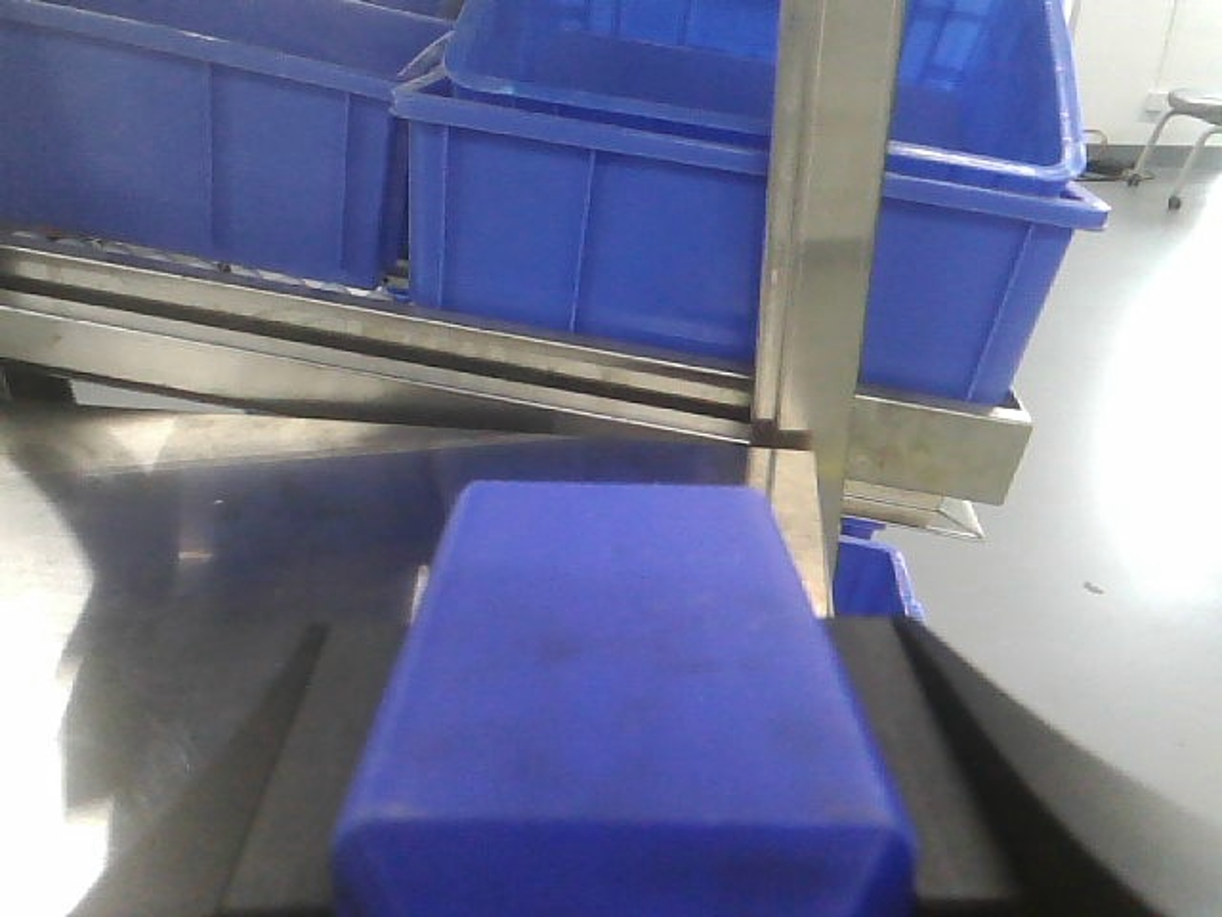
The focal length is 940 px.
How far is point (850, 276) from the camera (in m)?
0.54
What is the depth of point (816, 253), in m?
0.53
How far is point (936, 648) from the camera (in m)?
0.10
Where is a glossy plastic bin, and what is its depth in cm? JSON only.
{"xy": [218, 128], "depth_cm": 68.3}
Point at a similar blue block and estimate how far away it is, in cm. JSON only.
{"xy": [621, 730], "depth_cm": 7.9}
